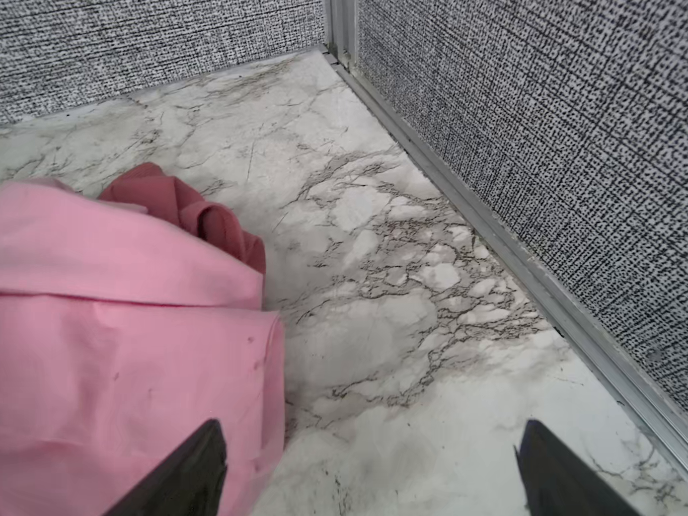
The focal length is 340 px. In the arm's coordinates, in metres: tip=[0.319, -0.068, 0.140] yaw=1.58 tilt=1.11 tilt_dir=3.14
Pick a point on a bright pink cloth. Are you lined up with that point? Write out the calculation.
Bright pink cloth: pixel (88, 332)
Where the gripper would land if lowered straight down: (366, 482)
Error right in the image: about -0.140 m
Error up in the image: about 0.054 m
Image right, in the arm's axes = (cos(yaw), sin(yaw)) = (cos(1.58), sin(1.58)) = (-0.009, 1.000)
Image up, in the arm's axes = (-sin(yaw), cos(yaw)) = (-1.000, -0.009)
Move = error right * image right + error up * image up = -0.140 * (-0.009, 1.000) + 0.054 * (-1.000, -0.009) = (-0.053, -0.140) m
New position = tip + move = (0.319, -0.068) + (-0.053, -0.140) = (0.266, -0.208) m
Distance to move = sqrt((-0.053)^2 + (-0.140)^2) = 0.150 m
Lined up (within 0.02 m)? 0.150 >= 0.02, so no
